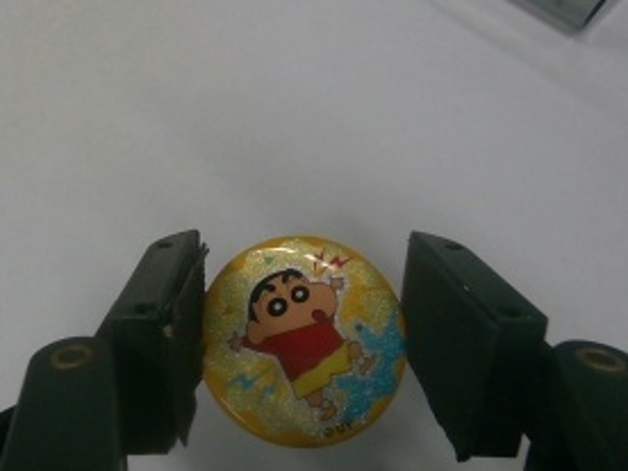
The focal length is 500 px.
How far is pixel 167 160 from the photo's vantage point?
0.523ft

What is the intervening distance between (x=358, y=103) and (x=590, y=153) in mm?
79

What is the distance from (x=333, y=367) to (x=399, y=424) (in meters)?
0.06

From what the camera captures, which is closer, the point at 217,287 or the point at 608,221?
the point at 217,287

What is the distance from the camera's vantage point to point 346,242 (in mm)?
154

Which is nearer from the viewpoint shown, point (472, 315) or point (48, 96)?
point (472, 315)

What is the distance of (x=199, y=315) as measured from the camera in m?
0.09

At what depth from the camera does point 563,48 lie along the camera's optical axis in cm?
19.7

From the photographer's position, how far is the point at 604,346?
73 mm

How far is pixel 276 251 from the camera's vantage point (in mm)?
92

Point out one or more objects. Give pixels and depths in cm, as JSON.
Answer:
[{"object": "round yellow badge", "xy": [301, 342], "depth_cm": 8.6}]

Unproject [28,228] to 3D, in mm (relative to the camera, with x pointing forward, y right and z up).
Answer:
(144, -89, 2)

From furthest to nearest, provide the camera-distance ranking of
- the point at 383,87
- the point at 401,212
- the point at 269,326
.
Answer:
the point at 383,87 > the point at 401,212 > the point at 269,326

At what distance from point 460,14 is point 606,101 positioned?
0.06m

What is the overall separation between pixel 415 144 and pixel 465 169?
0.02m

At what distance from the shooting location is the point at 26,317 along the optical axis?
13.3 centimetres

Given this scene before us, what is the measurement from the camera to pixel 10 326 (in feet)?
0.43

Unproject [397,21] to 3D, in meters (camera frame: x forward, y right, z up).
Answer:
(0.195, 0.031, 0.082)
